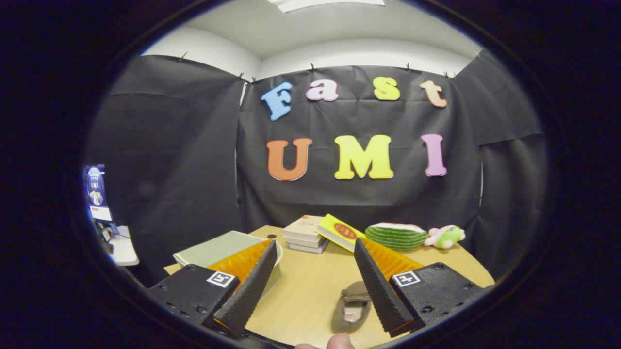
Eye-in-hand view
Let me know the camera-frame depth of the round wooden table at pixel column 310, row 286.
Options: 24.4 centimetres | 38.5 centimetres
38.5 centimetres
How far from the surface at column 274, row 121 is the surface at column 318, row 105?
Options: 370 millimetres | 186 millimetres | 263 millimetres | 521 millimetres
370 millimetres
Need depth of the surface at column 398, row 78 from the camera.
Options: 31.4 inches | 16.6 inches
31.4 inches
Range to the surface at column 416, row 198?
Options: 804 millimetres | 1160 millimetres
804 millimetres
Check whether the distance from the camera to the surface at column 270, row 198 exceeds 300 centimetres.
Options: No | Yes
No
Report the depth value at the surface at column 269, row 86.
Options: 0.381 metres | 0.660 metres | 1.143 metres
1.143 metres
